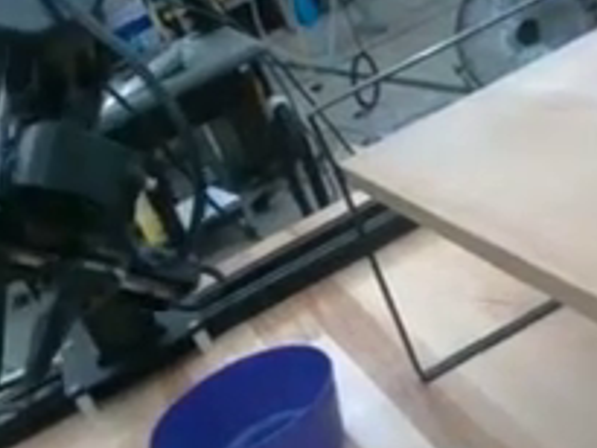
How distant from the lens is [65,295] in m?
0.504

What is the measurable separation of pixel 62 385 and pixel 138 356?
6.7cm

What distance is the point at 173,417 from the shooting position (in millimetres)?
591

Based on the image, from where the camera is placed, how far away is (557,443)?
0.468 metres

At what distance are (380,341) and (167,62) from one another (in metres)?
0.813

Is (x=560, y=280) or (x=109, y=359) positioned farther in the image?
(x=109, y=359)

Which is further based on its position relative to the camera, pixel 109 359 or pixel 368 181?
pixel 109 359

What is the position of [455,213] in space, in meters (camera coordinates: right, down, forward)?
(0.065, -0.004, 0.386)

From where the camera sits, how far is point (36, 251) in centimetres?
49.6

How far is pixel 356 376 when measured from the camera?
63.2 cm

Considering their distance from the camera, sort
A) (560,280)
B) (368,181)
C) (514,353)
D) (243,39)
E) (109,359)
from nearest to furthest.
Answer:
(560,280)
(368,181)
(514,353)
(109,359)
(243,39)

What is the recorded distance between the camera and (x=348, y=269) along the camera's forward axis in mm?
822

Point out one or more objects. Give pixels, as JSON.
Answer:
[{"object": "blue mini bowl", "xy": [248, 429]}]

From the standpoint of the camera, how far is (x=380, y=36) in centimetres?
415.6

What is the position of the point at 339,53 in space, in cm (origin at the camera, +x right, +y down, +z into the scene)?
(18.0, -72.3, 415.5)

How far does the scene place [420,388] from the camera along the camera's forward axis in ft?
1.897

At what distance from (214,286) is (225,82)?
1.690ft

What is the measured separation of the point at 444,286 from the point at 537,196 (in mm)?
345
